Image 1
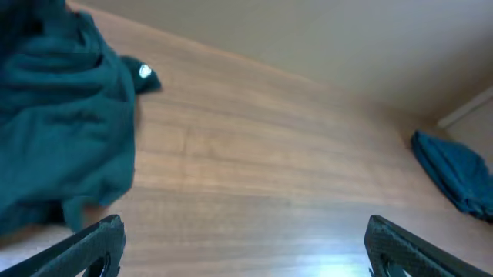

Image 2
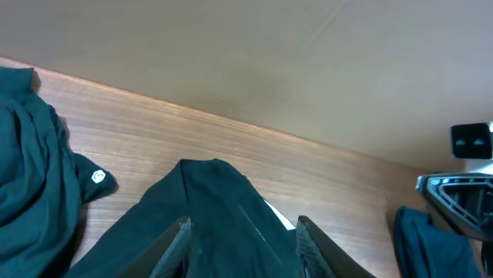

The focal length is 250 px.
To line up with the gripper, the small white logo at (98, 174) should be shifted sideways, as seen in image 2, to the right.
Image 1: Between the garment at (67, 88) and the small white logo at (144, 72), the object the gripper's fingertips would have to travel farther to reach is the small white logo.
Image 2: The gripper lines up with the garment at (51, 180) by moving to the left.
